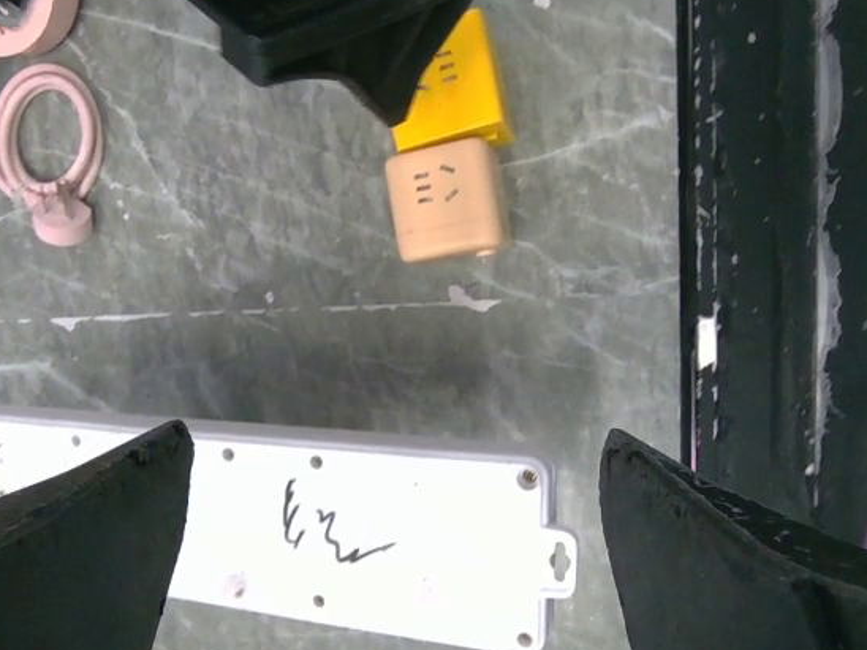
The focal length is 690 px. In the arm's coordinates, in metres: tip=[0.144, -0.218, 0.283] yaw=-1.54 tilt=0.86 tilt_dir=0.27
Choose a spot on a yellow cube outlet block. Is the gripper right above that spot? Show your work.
Yellow cube outlet block: pixel (456, 111)
Going straight down, the gripper lands at: (534, 365)
Offset right in the picture ≈ -0.035 m
Offset up in the picture ≈ 0.133 m
Picture right, in the arm's axes = (cos(yaw), sin(yaw)) = (cos(-1.54), sin(-1.54)) = (0.031, -1.000)
Picture up, in the arm's axes = (-sin(yaw), cos(yaw)) = (1.000, 0.031)
Move = offset right × picture right + offset up × picture up = -0.035 × (0.031, -1.000) + 0.133 × (1.000, 0.031) = (0.132, 0.039) m
New position = tip + move = (0.144, -0.218) + (0.132, 0.039) = (0.276, -0.179) m
Length of the move = √(0.132² + 0.039²) = 0.138 m
Lined up (within 0.02 m)? 0.138 ≥ 0.02, so no
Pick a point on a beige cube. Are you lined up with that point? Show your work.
Beige cube: pixel (446, 196)
Going straight down, the gripper lands at: (534, 365)
Offset right in the picture ≈ -0.040 m
Offset up in the picture ≈ 0.090 m
Picture right, in the arm's axes = (cos(yaw), sin(yaw)) = (cos(-1.54), sin(-1.54)) = (0.031, -1.000)
Picture up, in the arm's axes = (-sin(yaw), cos(yaw)) = (1.000, 0.031)
Move = offset right × picture right + offset up × picture up = -0.040 × (0.031, -1.000) + 0.090 × (1.000, 0.031) = (0.089, 0.043) m
New position = tip + move = (0.144, -0.218) + (0.089, 0.043) = (0.233, -0.175) m
Length of the move = √(0.089² + 0.043²) = 0.099 m
Lined up (within 0.02 m)? 0.099 ≥ 0.02, so no
